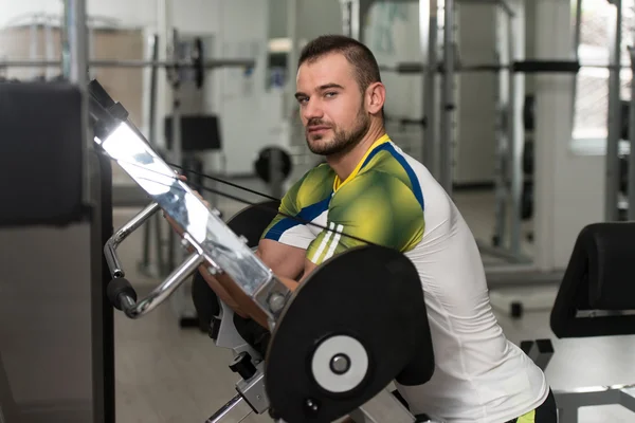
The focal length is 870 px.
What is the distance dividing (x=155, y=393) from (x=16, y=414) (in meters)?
1.01

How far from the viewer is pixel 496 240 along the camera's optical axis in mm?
5738

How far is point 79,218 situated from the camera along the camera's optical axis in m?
1.13

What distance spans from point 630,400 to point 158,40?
10.6 ft

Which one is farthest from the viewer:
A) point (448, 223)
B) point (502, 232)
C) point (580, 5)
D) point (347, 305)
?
point (502, 232)

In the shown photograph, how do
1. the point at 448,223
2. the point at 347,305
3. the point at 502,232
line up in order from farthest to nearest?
the point at 502,232 > the point at 448,223 > the point at 347,305

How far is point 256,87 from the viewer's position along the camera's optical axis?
511 cm

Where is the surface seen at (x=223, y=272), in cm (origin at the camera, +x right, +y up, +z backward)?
(-13, -9, -124)

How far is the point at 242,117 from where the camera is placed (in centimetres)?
511

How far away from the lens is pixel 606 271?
6.34 feet

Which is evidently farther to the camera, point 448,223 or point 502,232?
point 502,232

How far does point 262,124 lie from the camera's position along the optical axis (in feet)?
16.8

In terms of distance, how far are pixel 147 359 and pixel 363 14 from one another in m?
2.39

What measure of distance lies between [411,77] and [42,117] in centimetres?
465

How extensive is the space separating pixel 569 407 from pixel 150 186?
55.4 inches

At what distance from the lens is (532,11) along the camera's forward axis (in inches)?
213

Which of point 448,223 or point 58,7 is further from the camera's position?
point 58,7

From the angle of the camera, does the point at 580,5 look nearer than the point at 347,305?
No

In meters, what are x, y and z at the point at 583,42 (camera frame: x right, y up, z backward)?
(1.71, 1.08, -5.59)

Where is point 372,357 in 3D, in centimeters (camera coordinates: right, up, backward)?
(8, -21, -125)

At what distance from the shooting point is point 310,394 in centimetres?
124

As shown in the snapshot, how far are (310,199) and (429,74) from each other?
9.76ft

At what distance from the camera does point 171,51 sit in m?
4.46
